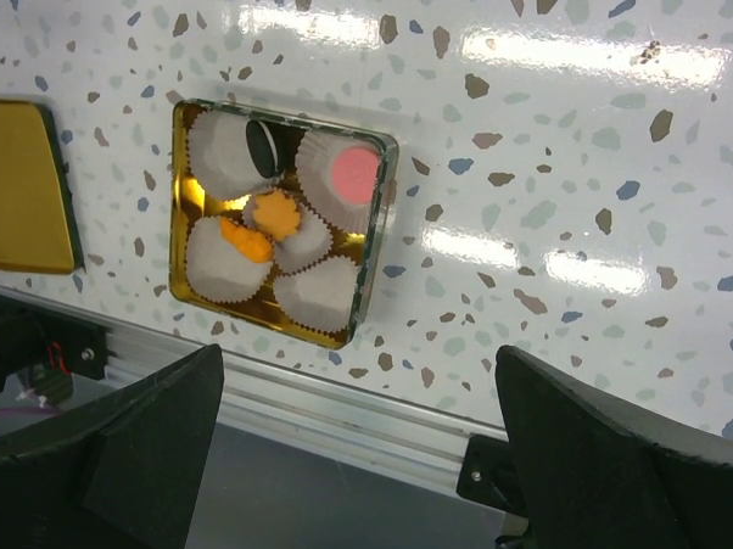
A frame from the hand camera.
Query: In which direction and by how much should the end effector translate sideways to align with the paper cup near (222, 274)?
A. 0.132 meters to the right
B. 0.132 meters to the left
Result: B. 0.132 meters to the left
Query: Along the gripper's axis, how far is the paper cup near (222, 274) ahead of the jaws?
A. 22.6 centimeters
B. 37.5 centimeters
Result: A. 22.6 centimeters
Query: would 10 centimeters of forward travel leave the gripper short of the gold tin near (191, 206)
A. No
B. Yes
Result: B. Yes
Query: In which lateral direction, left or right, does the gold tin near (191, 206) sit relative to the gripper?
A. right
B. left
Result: B. left
